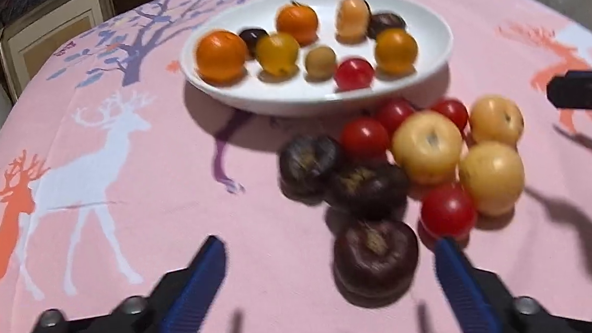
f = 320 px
Which half of the frame is the worse place to drop a tool that must not touch the cherry tomato at (448, 210), right or left?
(a) right
(b) left
a

If this image were projected onto a see-through screen, is the cherry tomato at (448, 210) on the right or left for viewers behind the screen?
(a) left
(b) right
a

